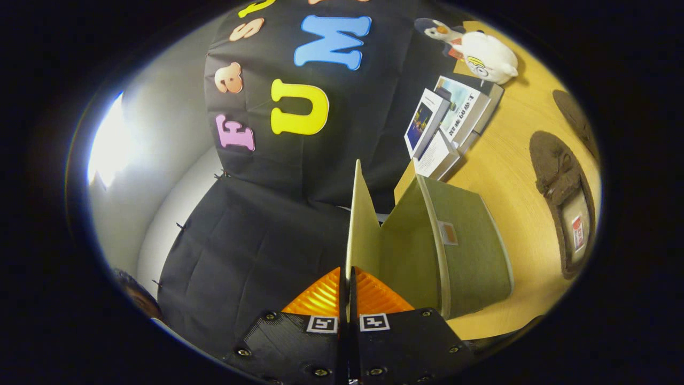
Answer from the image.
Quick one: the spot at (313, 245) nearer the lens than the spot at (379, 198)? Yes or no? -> Yes
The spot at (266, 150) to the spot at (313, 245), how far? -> Around 71.1 cm
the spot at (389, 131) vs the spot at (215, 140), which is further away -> The spot at (215, 140)
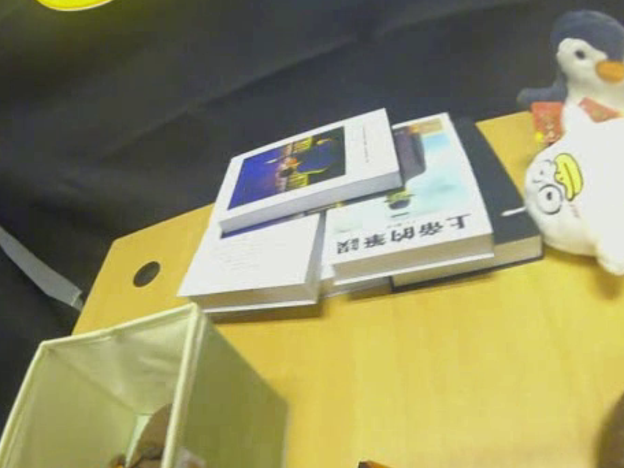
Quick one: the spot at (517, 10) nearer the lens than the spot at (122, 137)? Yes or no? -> Yes
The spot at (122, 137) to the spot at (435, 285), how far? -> Around 63.8 cm
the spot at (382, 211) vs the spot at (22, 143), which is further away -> The spot at (22, 143)
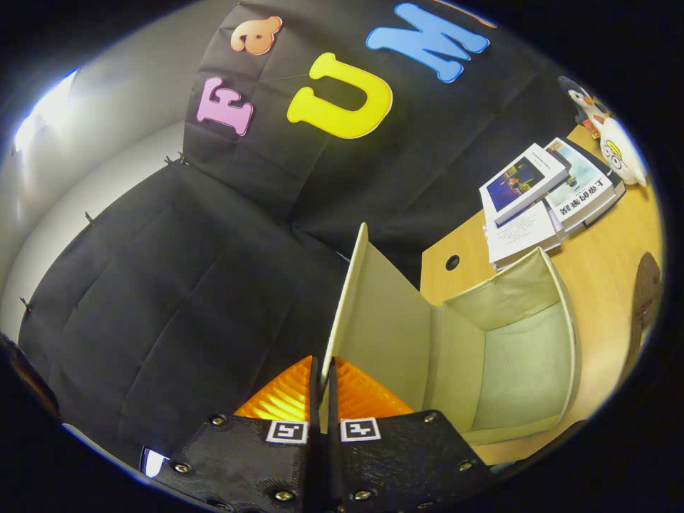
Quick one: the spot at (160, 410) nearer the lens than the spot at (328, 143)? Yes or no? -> Yes
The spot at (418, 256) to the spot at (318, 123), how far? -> Around 72.1 cm
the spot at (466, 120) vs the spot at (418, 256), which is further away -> The spot at (418, 256)
